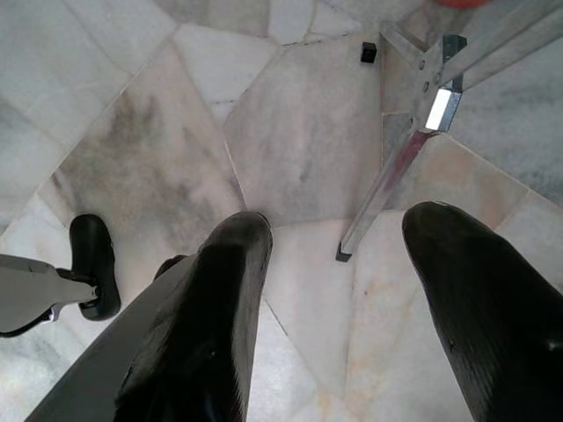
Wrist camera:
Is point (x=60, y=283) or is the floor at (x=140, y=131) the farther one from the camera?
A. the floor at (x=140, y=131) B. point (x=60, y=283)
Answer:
A. the floor at (x=140, y=131)
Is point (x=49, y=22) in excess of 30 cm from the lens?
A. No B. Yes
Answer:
B. Yes
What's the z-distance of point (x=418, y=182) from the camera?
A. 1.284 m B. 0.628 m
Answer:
B. 0.628 m
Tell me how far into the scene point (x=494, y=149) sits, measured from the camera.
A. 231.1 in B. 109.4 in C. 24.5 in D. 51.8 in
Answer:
C. 24.5 in
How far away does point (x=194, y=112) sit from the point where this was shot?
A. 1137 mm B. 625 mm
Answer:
B. 625 mm
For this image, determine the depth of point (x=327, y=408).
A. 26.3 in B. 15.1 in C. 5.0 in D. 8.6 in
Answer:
A. 26.3 in
